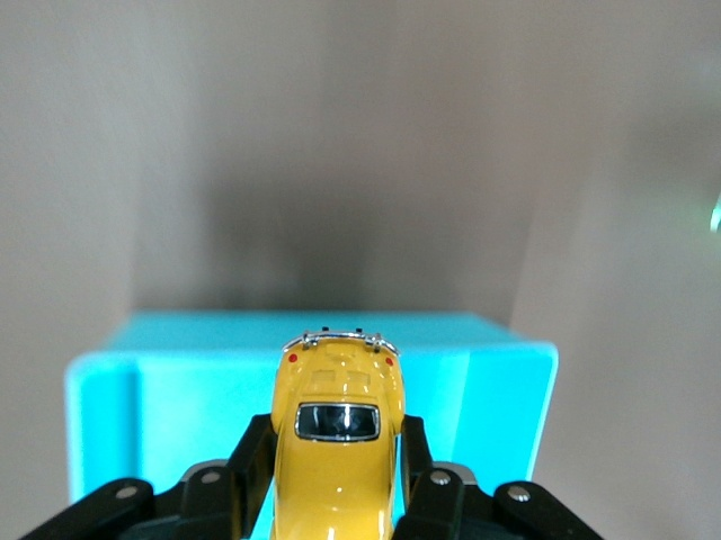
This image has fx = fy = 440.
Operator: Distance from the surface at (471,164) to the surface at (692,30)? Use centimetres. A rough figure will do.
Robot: 22 cm
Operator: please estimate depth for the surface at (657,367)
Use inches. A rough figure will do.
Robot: 18 in
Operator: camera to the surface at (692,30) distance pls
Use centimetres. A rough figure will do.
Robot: 36 cm
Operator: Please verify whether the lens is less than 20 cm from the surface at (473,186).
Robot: No
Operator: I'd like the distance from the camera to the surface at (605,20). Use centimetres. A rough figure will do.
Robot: 33 cm
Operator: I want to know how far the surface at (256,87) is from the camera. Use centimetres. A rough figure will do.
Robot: 28 cm
